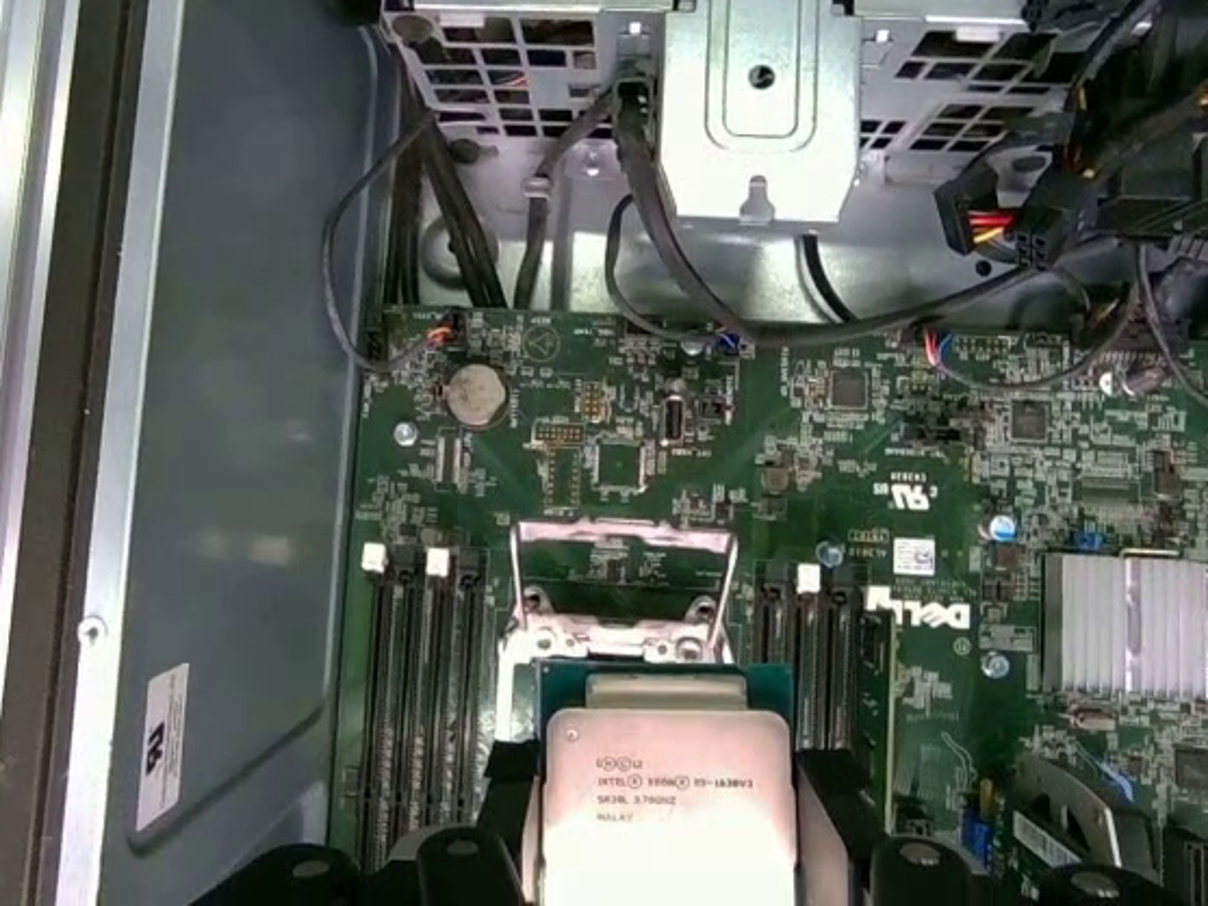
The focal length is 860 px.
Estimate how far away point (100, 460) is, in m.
0.14
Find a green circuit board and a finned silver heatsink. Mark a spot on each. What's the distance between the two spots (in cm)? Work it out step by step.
Green circuit board: pixel (836, 451), depth ≈ 28.1 cm
Finned silver heatsink: pixel (1124, 614), depth ≈ 26.4 cm
Gap across the image ≈ 9.9 cm
Depth gap = 28.1 − 26.4 = 1.7 cm
Distance = √(gap across the image² + depth gap²) = √(9.9² + 1.7²) = 10.0 cm
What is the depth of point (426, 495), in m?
0.29
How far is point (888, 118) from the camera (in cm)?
26.8
